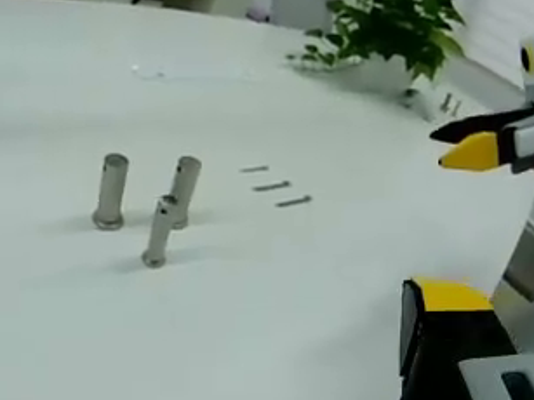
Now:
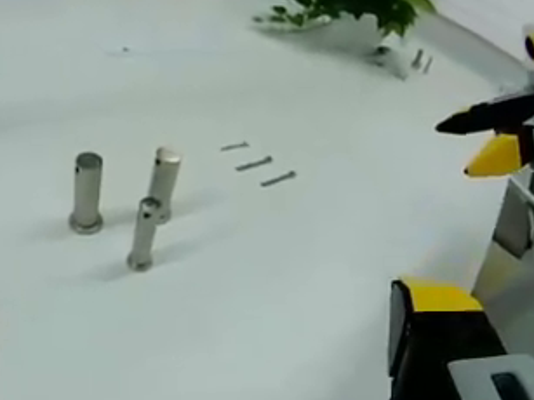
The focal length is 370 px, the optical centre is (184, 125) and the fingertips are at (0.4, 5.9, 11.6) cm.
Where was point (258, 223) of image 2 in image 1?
[272, 239]
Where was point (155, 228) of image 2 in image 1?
[170, 230]
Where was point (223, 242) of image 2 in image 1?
[235, 251]
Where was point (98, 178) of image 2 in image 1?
[123, 178]
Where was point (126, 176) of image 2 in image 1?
[148, 184]
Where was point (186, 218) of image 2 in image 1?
[203, 227]
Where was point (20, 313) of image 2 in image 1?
[30, 299]
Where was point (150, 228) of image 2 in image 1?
[165, 228]
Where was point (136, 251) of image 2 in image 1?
[151, 248]
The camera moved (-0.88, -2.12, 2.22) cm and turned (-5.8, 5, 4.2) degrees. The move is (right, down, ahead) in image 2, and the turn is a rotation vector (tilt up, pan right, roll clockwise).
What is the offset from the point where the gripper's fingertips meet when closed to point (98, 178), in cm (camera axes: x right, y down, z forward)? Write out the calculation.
Match in image 1: (123, 178)
Lens distortion: small
With the camera's turn undone = (123, 178) rotated by (5.8, -5, -4.2) degrees = (93, 146)
Disparity in y = 146 − 178 = -32 px
Pixels from centre = 146 − 125 = 21 px
Depth = (focal length × move down − pixels from centre × move ahead) ÷ disparity = (370 × (-2.12) − 21 × 2.22) ÷ (-32) = (-784.4 − 46.62) ÷ (-32) = -831.02 ÷ (-32) = 26.0 cm
Right of the camera ≈ -6.3 cm
Down from the camera ≈ 3.8 cm
Offset = (right, down, depth) − fingertips = (-6.3, 3.8, 26.0) − (0.4, 5.9, 11.6) = (-6.7, -2.1, 14.4) cm
Between the fingers? no
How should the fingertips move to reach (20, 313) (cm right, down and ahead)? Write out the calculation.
Match in image 1: (30, 299)
Lens distortion: too large to triangulate
Depth by eye ≈ 19.7 cm
Right of the camera ≈ -10.6 cm
Down from the camera ≈ 12.1 cm
Offset = (right, down, depth) − fingertips = (-10.6, 12.1, 19.7) − (0.4, 5.9, 11.6) = (-11.0, 6.2, 8.1) cm
Between the fingers? no
